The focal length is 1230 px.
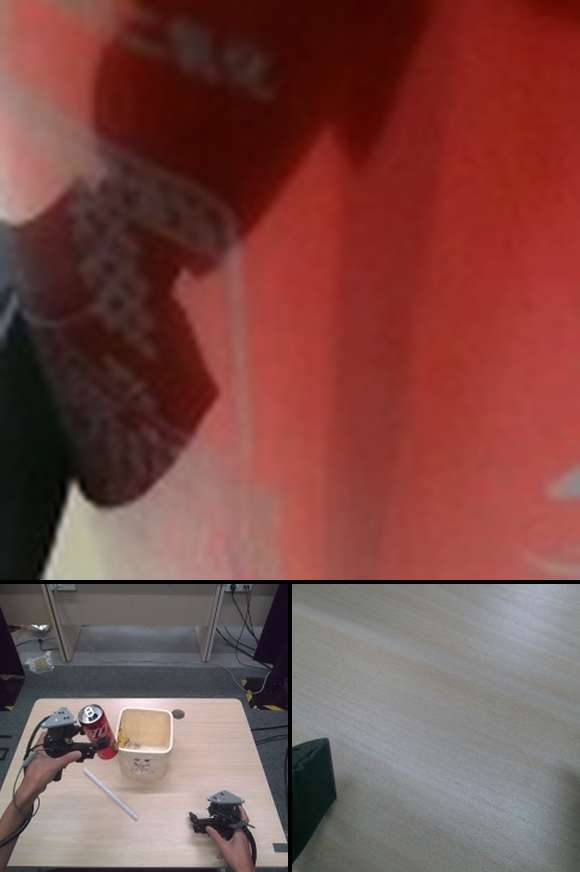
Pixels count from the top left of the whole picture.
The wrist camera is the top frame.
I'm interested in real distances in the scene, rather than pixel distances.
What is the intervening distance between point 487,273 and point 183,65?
0.015 metres

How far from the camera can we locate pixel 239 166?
48mm

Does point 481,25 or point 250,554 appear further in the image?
point 250,554

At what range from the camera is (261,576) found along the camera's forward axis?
7.4cm

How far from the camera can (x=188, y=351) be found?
60mm

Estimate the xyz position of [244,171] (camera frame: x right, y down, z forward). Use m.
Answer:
(-0.002, -0.005, 0.048)

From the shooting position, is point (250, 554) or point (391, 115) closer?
point (391, 115)

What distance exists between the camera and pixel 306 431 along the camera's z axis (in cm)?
6.0

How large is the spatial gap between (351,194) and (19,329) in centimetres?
4.5

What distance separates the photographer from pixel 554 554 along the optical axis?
6.6 cm

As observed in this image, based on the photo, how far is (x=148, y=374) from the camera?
0.208 ft

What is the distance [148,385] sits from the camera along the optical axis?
0.065 meters

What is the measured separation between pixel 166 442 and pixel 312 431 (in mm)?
11

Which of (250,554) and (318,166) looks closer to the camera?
(318,166)

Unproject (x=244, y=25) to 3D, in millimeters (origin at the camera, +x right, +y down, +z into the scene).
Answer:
(-2, -9, 43)

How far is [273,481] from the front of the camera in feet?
0.213
